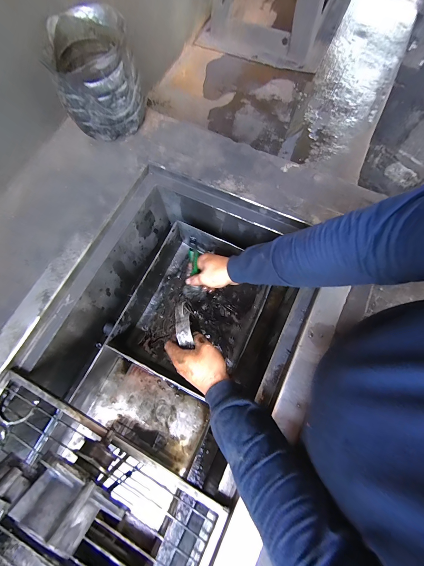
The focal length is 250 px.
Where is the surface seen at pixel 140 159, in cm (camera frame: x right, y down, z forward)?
(-16.1, -27.7, 55.4)

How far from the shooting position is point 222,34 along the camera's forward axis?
2.832 ft

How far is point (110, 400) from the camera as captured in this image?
58.0 cm

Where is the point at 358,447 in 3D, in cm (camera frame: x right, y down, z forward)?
(13.8, 15.6, 23.7)

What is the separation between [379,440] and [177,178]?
0.555m

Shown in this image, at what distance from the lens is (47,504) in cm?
29.0

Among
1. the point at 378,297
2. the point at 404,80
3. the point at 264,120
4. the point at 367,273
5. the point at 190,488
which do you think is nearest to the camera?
the point at 367,273

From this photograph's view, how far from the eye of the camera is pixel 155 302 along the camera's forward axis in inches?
25.46

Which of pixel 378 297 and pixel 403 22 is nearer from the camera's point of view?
pixel 378 297

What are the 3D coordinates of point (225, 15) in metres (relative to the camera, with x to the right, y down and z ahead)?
(0.044, -0.876, 0.817)

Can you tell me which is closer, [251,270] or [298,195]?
[251,270]

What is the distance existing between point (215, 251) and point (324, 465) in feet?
1.607

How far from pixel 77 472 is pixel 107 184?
506mm

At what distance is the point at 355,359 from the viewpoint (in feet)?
0.907

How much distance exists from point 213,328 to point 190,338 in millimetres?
172

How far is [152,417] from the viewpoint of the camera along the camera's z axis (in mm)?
563

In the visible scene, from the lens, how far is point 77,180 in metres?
0.530

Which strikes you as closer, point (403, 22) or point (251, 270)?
point (251, 270)

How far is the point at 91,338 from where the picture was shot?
61.7cm

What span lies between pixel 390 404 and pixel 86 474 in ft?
1.184

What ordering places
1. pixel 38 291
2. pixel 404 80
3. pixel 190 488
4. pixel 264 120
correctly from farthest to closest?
pixel 404 80 → pixel 264 120 → pixel 38 291 → pixel 190 488

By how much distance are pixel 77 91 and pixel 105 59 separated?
76mm

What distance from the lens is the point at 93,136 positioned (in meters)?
0.543
